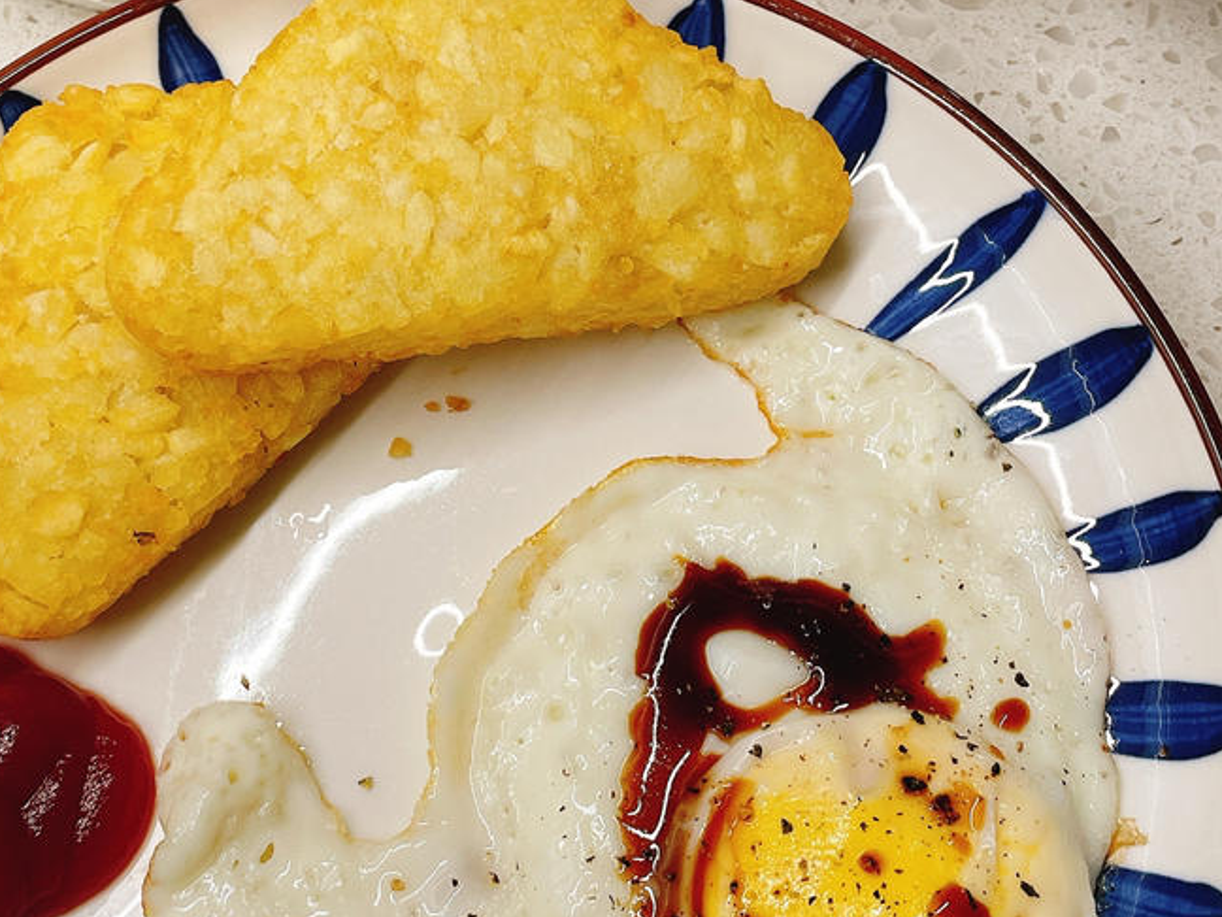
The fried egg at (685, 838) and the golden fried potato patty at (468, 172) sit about 97 mm from each other.
